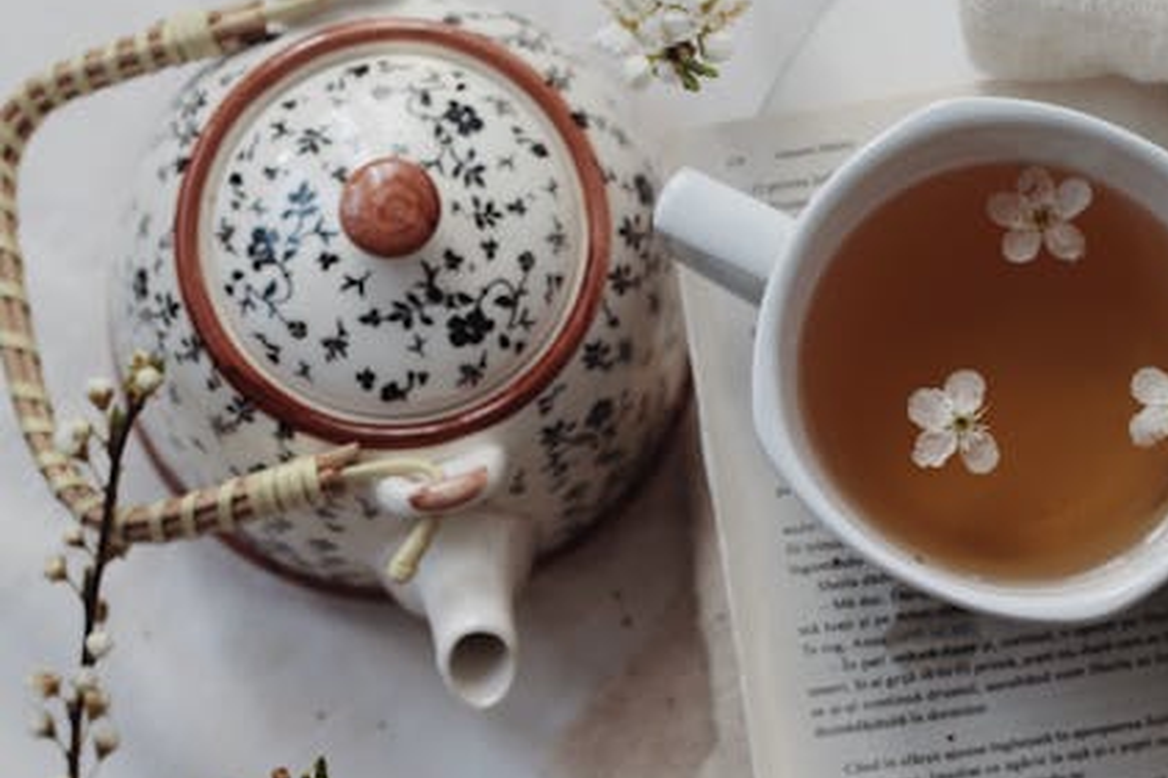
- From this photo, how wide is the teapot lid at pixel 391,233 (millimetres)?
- It measures about 92 mm.
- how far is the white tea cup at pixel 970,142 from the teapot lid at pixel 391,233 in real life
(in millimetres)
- About 121 mm.
